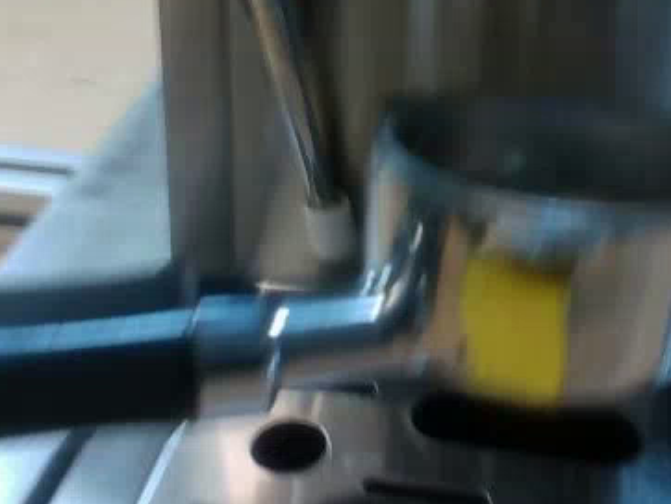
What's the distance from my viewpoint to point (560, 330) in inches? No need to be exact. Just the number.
8

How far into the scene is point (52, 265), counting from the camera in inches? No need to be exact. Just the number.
14

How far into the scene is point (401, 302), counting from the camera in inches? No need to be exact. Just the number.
8

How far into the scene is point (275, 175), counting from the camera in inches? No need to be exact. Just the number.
12

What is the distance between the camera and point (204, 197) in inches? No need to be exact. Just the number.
13

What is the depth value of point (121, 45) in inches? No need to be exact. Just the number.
24

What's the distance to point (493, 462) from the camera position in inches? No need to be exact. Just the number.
10

